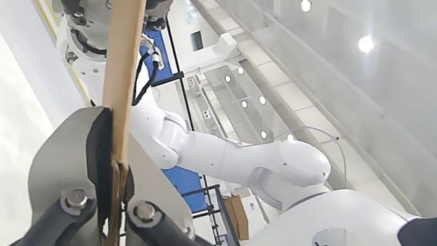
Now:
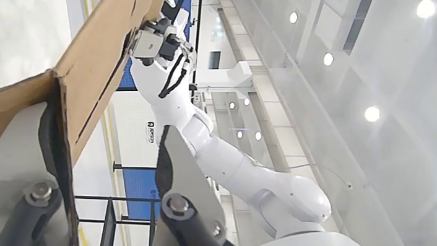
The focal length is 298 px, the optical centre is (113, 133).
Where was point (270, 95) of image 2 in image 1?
[261, 57]
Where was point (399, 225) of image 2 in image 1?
[429, 146]
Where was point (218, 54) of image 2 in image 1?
[198, 34]
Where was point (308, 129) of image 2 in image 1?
[309, 79]
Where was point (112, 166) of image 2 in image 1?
hidden
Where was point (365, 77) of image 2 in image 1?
[347, 11]
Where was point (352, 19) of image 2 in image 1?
out of view
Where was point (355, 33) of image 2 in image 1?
out of view
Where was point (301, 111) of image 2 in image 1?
[296, 63]
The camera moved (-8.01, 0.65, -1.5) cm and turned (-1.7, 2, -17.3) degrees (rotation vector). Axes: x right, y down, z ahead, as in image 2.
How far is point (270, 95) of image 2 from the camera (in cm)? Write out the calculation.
In image 1: (261, 57)
Lens distortion: small
With the camera's turn undone = (261, 57) rotated by (1.7, -2, 17.3) degrees = (266, 95)
Parallax in x = 266 - 270 = -4 px, too small to triangulate
Depth ≈ 563.2 cm
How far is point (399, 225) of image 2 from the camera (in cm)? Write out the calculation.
In image 1: (429, 146)
Lens distortion: too large to triangulate
Depth ≈ 328.6 cm
